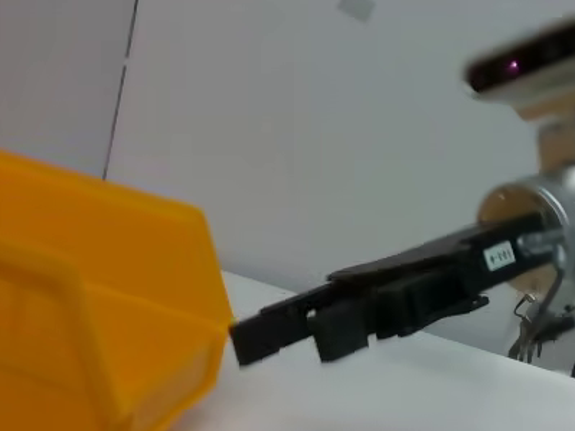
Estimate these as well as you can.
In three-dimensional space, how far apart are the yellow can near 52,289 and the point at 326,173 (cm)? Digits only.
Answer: 43.9
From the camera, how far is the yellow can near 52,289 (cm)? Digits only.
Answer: 38.4
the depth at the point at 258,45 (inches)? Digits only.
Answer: 31.1
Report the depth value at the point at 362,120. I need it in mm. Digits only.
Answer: 779
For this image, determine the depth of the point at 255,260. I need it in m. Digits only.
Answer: 0.828
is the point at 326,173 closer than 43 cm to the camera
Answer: no
